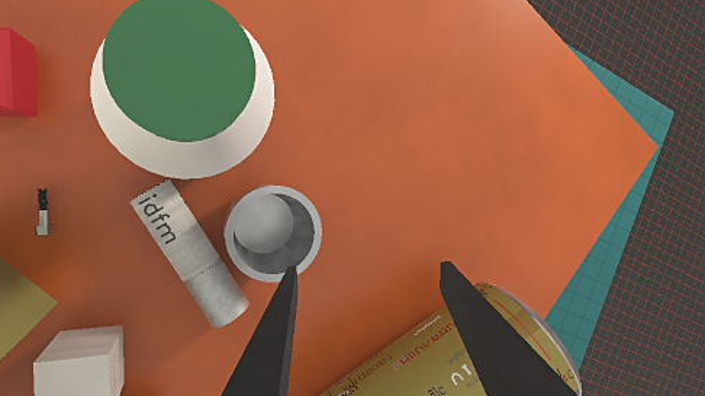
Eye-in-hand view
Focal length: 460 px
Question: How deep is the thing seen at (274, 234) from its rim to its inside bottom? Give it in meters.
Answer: 0.03

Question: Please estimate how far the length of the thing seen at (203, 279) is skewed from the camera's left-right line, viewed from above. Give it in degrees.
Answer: 60

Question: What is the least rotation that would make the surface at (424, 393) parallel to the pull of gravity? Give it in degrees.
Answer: 41

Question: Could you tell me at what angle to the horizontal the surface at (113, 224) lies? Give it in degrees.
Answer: 0

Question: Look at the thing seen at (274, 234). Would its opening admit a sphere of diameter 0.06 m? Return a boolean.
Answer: false

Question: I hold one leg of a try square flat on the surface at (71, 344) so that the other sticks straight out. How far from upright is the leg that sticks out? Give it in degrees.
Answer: 90

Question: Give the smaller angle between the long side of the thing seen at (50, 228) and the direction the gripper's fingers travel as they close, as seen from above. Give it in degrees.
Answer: 90

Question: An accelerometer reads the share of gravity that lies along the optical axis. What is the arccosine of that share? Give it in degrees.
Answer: 19

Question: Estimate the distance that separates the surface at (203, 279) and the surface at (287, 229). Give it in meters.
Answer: 0.04

